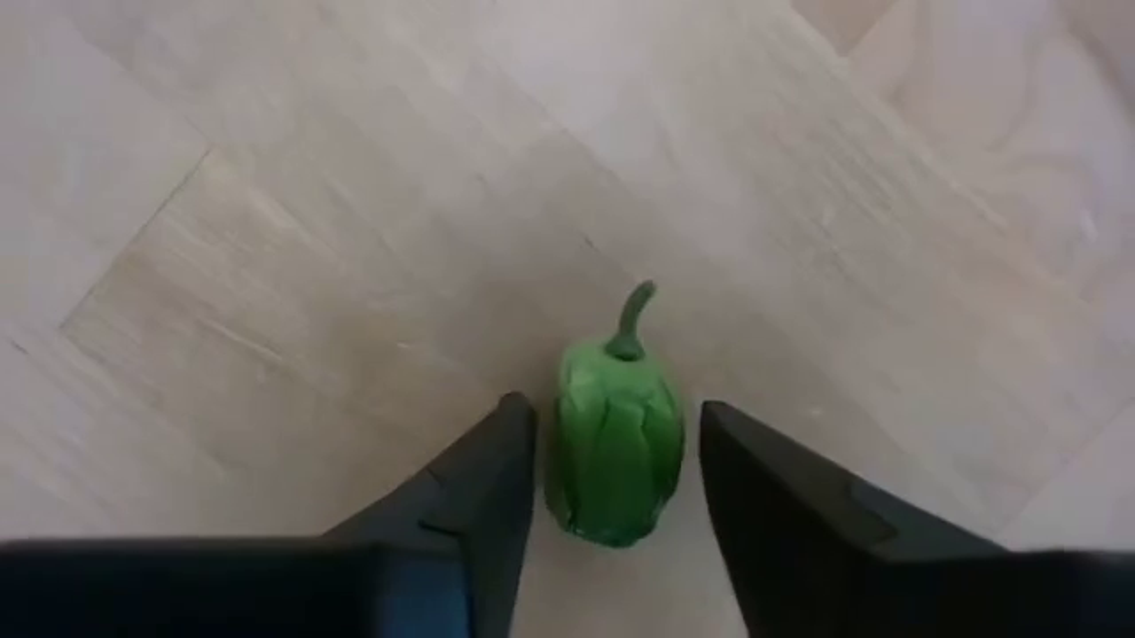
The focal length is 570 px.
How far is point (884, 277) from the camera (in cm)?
11.2
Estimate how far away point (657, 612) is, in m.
0.12
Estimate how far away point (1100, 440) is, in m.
0.12
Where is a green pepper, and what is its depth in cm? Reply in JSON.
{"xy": [616, 451], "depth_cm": 9.4}
